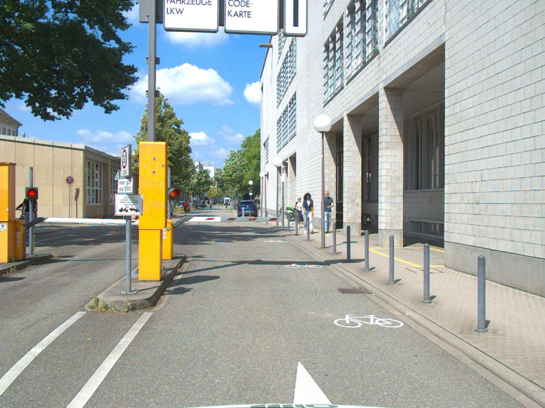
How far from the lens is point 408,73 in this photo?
1513 centimetres

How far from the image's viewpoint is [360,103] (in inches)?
790

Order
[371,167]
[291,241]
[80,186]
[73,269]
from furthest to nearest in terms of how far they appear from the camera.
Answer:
[80,186], [371,167], [291,241], [73,269]

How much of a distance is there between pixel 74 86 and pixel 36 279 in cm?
1575

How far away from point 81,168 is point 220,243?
2180cm

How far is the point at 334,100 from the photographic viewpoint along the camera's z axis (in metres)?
25.2

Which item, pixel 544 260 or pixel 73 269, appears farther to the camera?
pixel 73 269

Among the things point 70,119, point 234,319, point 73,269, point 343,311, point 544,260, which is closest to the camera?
point 234,319

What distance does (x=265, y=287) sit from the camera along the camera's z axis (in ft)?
31.8

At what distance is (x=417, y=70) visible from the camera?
14.9 m

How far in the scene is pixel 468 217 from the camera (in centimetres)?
1113

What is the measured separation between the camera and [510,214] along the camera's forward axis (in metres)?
9.46

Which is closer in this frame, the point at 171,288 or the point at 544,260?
the point at 544,260

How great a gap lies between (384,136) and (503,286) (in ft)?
28.0

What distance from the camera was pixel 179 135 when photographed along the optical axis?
171 ft

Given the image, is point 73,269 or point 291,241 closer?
point 73,269

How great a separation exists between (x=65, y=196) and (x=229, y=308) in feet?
106

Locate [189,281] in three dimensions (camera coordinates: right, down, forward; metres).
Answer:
(-1.53, 1.37, 10.19)

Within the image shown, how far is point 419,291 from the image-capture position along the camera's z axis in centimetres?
900

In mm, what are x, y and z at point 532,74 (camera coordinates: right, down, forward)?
(4132, -1960, 8769)

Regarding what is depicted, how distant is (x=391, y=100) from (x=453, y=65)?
5265 mm

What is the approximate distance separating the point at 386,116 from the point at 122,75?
10.4 m

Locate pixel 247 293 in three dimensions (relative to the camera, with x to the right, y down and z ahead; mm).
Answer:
(-403, 1403, 8980)
